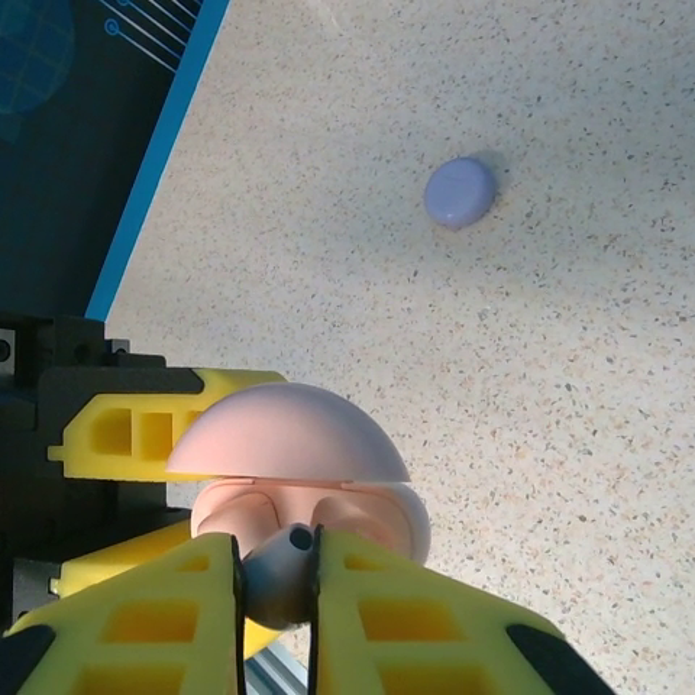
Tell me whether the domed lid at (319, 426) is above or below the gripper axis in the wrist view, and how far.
Up by 0.010 meters
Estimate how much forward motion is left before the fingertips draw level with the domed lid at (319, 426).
0.025 meters
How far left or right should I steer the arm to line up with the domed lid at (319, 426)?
Right by 0.008 meters
